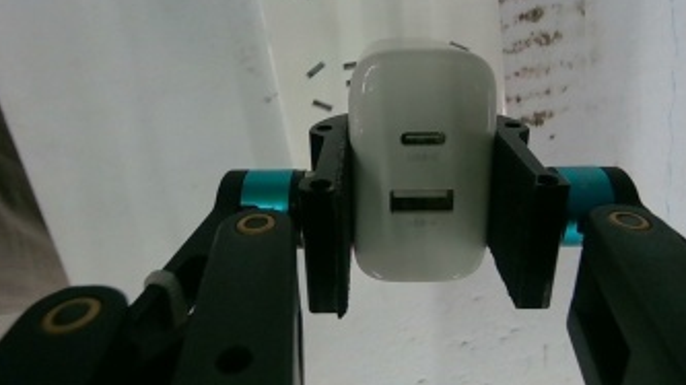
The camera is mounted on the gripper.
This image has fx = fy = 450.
- how wide would u say the white USB charger is
Roughly is fine.
- 3 centimetres.
- How long is the white USB charger from one end to the other? Roughly is fine.
- 5 centimetres.
- What is the distance between the camera and the white USB charger?
A) 10 centimetres B) 5 centimetres
- A
